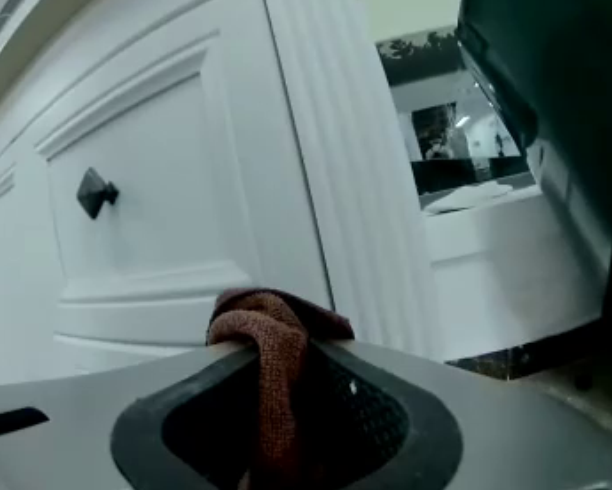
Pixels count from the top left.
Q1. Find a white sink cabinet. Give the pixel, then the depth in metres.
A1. (176, 201), 0.159 metres

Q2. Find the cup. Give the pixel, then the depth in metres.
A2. I can't spot any cup.

